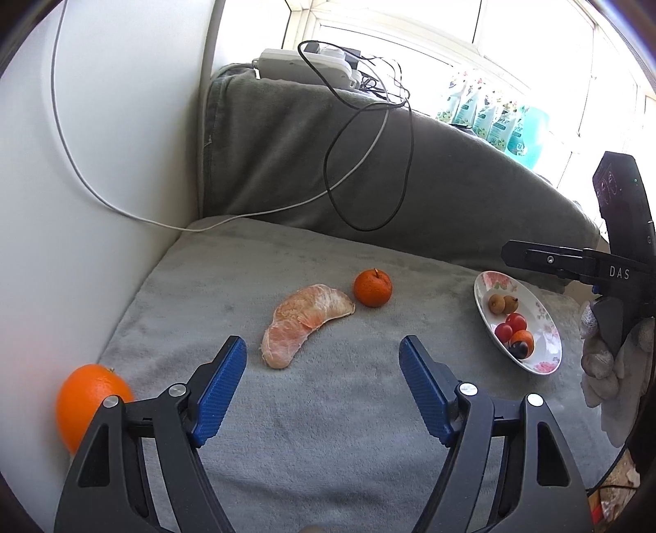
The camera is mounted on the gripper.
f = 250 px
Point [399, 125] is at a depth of 259 mm.
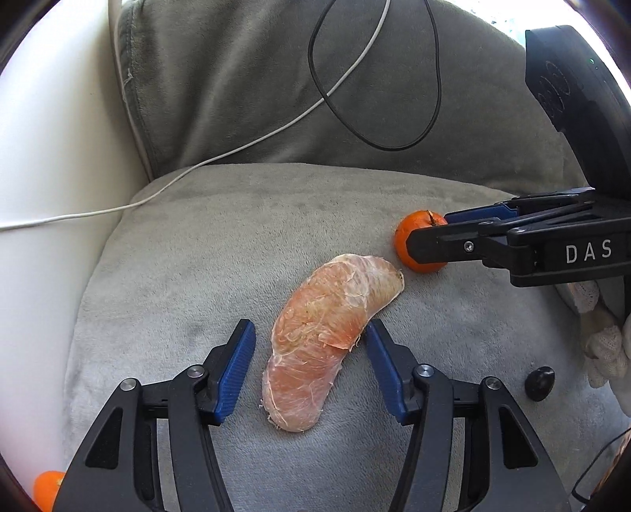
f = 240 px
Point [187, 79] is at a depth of 137 mm.
